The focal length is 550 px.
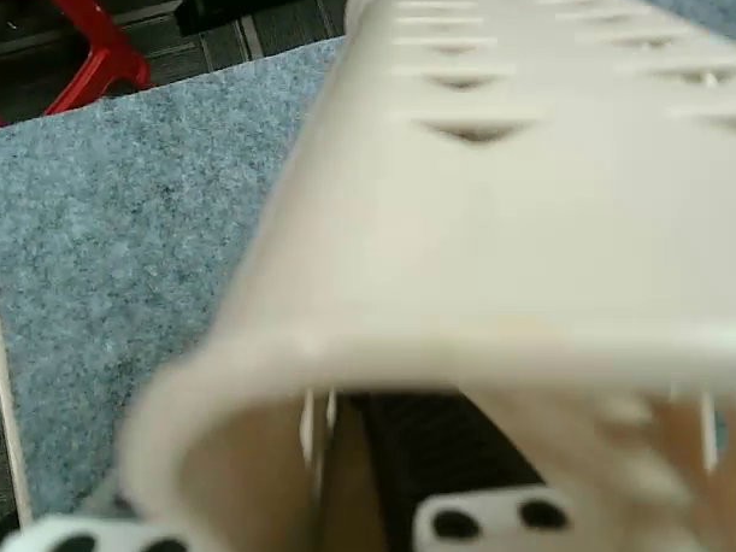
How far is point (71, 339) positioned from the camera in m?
0.22

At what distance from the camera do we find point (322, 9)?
3.343ft

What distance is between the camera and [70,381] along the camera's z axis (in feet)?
0.71

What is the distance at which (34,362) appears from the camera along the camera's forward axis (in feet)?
0.71

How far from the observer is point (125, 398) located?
217 mm

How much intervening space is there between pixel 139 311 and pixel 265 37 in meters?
0.92

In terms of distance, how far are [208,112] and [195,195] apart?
35 mm

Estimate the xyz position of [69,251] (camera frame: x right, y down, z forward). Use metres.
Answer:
(-0.121, -0.010, 0.219)

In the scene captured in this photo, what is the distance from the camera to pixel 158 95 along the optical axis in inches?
8.87

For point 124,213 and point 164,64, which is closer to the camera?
point 124,213

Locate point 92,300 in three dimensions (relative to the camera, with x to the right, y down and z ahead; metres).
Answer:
(-0.111, 0.010, 0.218)

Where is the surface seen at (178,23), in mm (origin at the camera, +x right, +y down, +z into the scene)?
(-351, -468, 1006)

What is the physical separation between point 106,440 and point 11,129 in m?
0.13

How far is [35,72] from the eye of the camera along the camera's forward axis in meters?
1.01

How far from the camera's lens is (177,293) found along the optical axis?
0.22m

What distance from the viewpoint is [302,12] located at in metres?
1.02

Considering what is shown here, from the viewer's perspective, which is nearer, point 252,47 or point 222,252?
point 222,252

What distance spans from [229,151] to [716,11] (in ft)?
0.80

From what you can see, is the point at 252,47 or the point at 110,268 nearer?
the point at 110,268

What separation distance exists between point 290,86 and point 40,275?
12.8 centimetres
